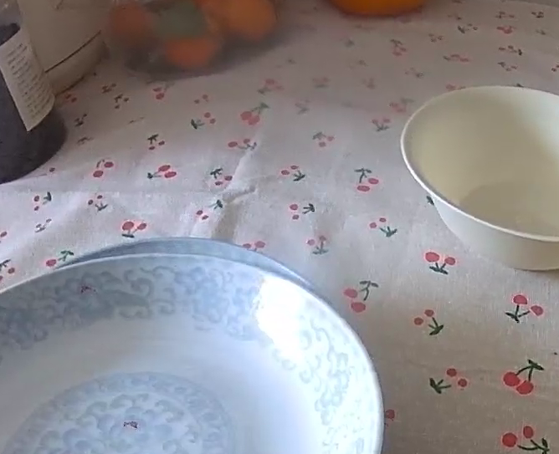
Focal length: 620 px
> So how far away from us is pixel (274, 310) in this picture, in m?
0.19 m
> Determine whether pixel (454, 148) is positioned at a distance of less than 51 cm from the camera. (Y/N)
Y
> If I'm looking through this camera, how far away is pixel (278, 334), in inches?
7 in
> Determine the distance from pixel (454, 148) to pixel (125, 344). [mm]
183 mm
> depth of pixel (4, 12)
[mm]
324 mm
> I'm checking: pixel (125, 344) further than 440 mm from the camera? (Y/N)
N
